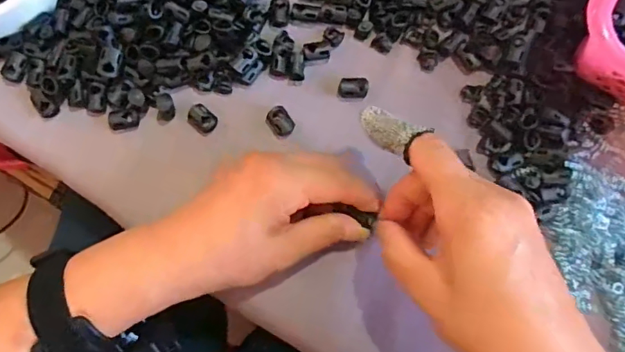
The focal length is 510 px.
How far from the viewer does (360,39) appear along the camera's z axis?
1.218 ft

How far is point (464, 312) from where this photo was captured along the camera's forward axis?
0.249 m

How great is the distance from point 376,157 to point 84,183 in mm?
205

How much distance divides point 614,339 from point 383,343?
15.2 centimetres

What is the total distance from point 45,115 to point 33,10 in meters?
0.073

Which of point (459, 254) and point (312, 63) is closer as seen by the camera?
point (459, 254)

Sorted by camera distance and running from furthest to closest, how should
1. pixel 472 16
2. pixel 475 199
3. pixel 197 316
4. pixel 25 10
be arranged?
pixel 197 316, pixel 472 16, pixel 25 10, pixel 475 199

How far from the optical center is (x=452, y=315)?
253 mm

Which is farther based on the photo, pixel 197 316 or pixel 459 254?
pixel 197 316

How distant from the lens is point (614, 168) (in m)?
0.374

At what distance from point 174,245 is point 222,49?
0.496ft

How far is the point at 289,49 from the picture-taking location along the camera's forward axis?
0.365 metres

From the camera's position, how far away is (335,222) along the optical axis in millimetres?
317

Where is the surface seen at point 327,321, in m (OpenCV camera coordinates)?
(0.009, 0.094, 0.341)

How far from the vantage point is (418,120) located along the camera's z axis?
14.63 inches

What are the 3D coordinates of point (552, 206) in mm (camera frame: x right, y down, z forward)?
(159, 20, 361)

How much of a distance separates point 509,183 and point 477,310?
0.451 ft

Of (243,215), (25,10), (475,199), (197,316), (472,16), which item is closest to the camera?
(475,199)

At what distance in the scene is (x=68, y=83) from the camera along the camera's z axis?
1.105 ft

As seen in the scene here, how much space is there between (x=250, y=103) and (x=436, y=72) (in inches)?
5.31

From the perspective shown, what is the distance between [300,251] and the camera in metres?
0.298

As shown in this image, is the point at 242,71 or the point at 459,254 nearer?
the point at 459,254

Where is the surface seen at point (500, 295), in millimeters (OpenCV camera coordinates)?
(84, 53, 242)
